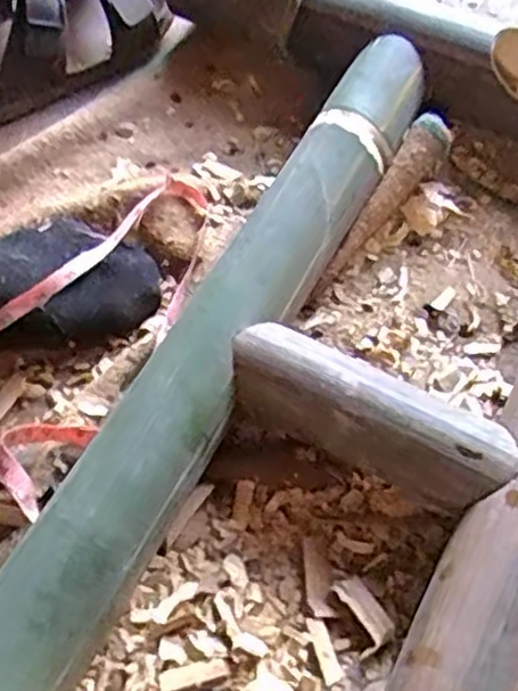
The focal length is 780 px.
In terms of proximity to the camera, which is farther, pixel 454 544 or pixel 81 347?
pixel 81 347

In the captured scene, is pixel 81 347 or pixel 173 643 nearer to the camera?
pixel 173 643

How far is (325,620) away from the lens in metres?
0.439

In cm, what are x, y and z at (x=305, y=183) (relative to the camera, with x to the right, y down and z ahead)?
(3.1, -10.7, 50.5)

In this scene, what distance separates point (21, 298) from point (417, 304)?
0.262 m

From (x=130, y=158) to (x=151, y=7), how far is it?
0.149 m

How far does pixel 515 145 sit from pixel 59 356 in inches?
14.54

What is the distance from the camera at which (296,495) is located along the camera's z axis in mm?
474

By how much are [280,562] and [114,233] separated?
0.849 feet

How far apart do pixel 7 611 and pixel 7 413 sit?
163mm

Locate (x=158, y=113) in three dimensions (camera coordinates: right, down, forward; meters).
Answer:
(-0.084, -0.195, 0.648)

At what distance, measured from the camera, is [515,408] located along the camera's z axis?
428mm

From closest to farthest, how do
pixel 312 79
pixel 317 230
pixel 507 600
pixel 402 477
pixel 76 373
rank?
1. pixel 507 600
2. pixel 402 477
3. pixel 317 230
4. pixel 76 373
5. pixel 312 79

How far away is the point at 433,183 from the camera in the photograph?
22.22 inches

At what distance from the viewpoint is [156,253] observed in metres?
0.568

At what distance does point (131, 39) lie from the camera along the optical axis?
2.157 feet

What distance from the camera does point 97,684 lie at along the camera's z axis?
0.440 metres

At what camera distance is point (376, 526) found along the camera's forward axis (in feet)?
1.519

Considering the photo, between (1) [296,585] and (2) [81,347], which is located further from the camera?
(2) [81,347]

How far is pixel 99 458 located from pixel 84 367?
11.9 cm

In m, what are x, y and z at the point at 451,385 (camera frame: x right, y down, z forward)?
(0.126, 0.026, 0.503)

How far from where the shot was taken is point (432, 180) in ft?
1.859

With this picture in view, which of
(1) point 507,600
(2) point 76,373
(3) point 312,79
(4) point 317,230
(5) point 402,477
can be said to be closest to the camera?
(1) point 507,600
